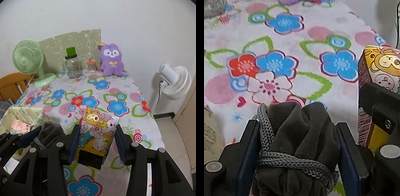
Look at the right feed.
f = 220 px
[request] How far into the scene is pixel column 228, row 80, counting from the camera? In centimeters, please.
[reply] 33 cm
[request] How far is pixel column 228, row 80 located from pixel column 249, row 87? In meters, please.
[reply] 0.04 m
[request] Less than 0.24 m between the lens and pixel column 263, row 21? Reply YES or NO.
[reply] NO
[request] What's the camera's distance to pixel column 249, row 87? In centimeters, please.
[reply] 32 cm
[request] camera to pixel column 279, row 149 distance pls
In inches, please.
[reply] 4 in
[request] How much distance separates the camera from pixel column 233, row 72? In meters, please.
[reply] 0.34 m
